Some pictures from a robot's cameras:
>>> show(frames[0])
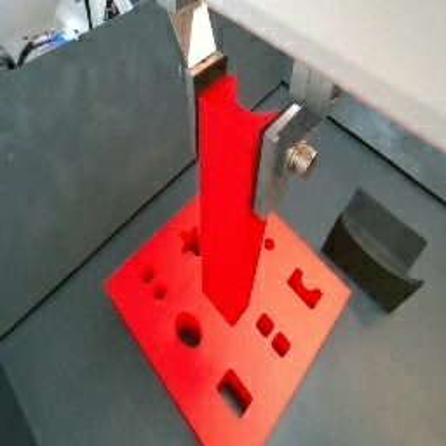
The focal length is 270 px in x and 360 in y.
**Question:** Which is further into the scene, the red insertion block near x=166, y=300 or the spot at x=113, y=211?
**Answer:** the spot at x=113, y=211

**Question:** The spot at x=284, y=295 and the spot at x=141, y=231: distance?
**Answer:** 0.230 m

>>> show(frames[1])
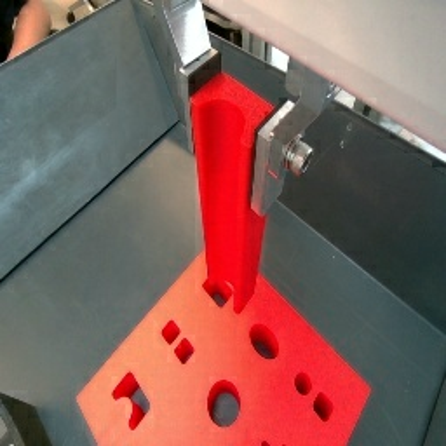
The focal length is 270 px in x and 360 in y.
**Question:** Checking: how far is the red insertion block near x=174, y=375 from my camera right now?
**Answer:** 0.300 m

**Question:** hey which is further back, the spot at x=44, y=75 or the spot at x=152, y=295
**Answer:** the spot at x=44, y=75

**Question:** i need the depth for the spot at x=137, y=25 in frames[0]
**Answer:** 0.420 m

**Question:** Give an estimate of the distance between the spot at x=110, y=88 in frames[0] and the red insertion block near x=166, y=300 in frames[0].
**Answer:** 0.252 m

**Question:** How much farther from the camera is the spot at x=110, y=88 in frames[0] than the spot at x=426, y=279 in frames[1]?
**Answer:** 0.075 m

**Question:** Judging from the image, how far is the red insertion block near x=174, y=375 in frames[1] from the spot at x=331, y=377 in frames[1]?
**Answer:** 0.170 m

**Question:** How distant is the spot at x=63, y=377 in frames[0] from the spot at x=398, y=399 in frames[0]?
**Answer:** 0.422 m

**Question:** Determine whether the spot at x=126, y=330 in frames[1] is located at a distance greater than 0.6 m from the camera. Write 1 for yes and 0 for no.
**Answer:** 0

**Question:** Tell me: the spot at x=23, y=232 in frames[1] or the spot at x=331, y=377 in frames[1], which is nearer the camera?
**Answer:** the spot at x=331, y=377 in frames[1]

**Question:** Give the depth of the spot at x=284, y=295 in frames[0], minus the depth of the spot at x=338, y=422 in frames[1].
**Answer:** 0.075 m

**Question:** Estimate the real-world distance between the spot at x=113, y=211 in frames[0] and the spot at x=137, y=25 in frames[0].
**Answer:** 0.220 m

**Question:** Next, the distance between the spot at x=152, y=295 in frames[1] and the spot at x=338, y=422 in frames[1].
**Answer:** 0.262 m

